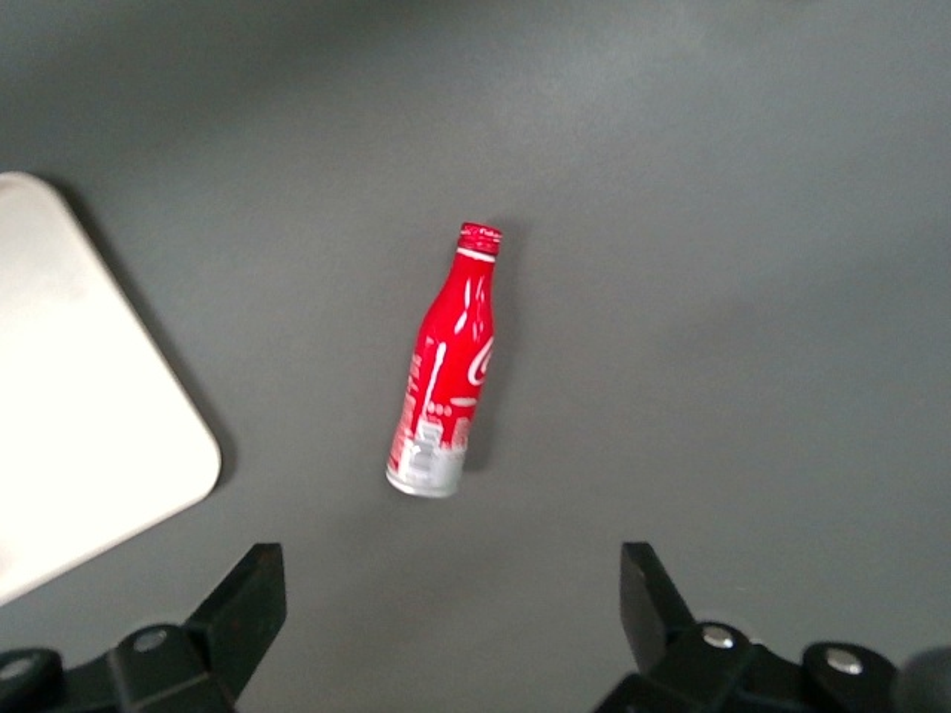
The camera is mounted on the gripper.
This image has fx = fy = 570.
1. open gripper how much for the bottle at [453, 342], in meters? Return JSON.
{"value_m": 0.050}
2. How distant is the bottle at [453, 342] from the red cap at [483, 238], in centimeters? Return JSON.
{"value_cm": 7.1}
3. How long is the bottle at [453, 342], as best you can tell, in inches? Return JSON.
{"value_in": 7.4}
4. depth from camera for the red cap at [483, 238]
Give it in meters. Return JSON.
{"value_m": 0.376}
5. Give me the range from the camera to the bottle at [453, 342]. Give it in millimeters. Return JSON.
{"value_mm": 377}
